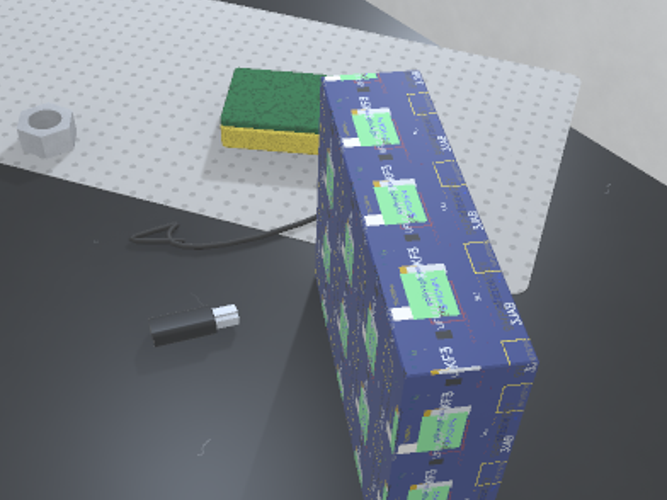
Query: From the camera's point of view, is the nut at <46, 130> or the plug at <191, 323> farther away?
Result: The nut
Query: Checking: how far is the sponge at <273, 111> from my camera right now? In centimeters, please.
Result: 69.9 cm
Query: Please report the distance between the lens and the box at <414, 317>. In centimeters, please.
Result: 37.8 cm
